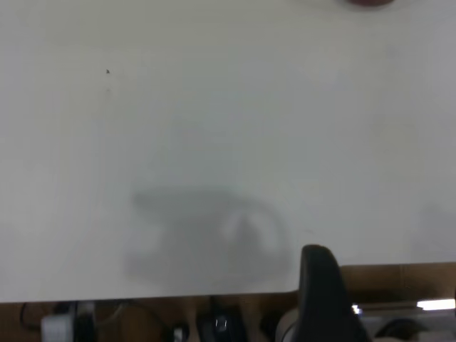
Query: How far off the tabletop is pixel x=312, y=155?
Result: about 0.0 cm
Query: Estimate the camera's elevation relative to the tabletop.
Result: about 45.1 cm
